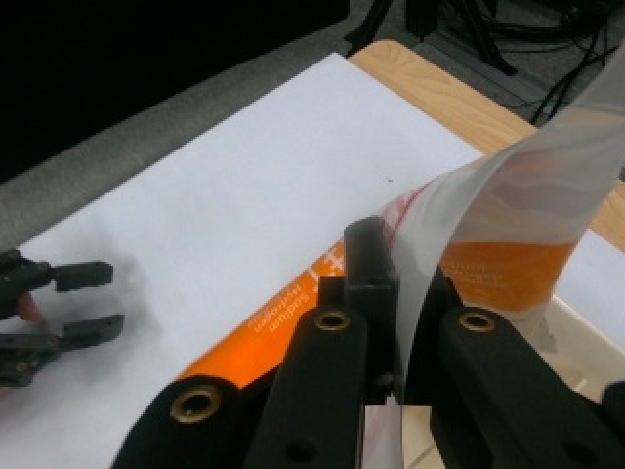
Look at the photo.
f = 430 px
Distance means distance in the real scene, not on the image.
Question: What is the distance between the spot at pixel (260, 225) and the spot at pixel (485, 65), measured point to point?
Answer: Approximately 1.390 m.

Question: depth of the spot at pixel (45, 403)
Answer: Roughly 0.337 m.

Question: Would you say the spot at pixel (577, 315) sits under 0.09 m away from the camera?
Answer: no

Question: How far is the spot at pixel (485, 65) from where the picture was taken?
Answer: It's about 1.462 m away.

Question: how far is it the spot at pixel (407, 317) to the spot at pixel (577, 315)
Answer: I get 0.174 m.

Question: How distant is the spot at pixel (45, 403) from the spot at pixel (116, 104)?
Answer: It comes to 1.125 m.

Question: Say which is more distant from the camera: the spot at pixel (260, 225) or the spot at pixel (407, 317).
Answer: The more distant is the spot at pixel (260, 225).

